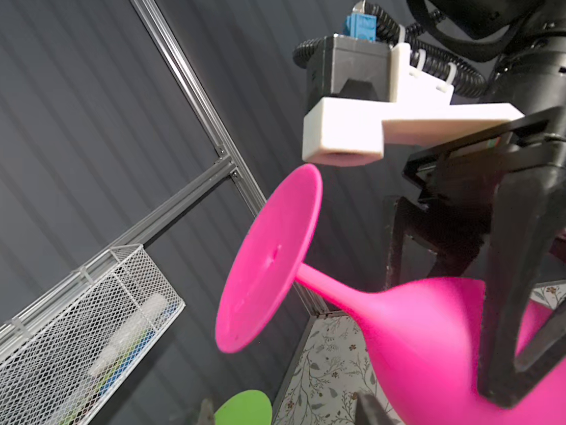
1. Tell me the distance between the camera and point (x=145, y=278). In millimeters, please.
467
2. Give the 3D distance separating point (x=145, y=278) and point (x=530, y=384). In millimeters, please.
441
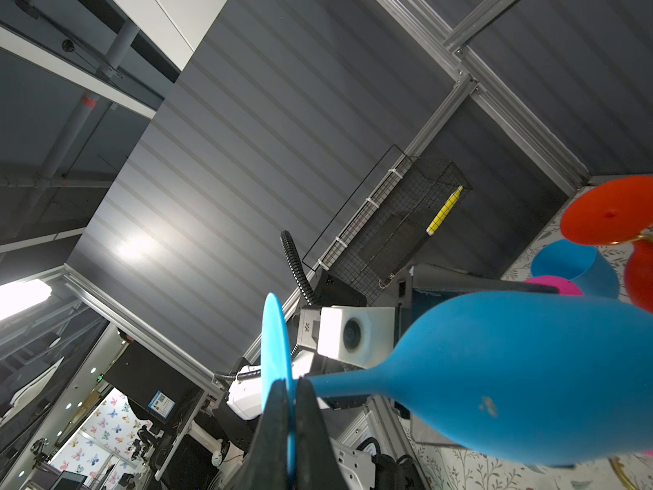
3. Tell me the distance between the camera and point (x=240, y=283). In millimeters, please.
737
4. Give the 3D distance separating point (x=169, y=343) and point (x=336, y=51). In millimeters, please.
850
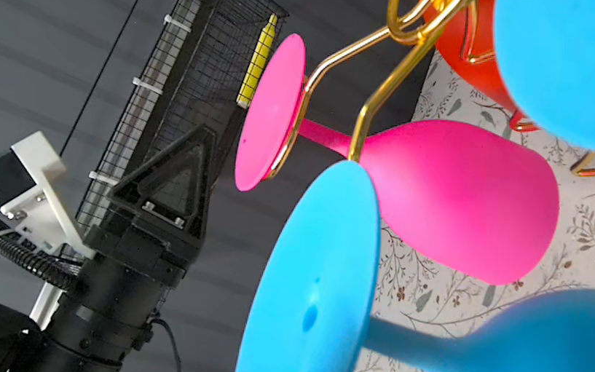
5. Tell me the distance between the camera and point (x=239, y=237). In millimeters, please.
753
6. Give the 3D distance separating point (x=523, y=177) and point (x=97, y=143). In millimeters, please.
570
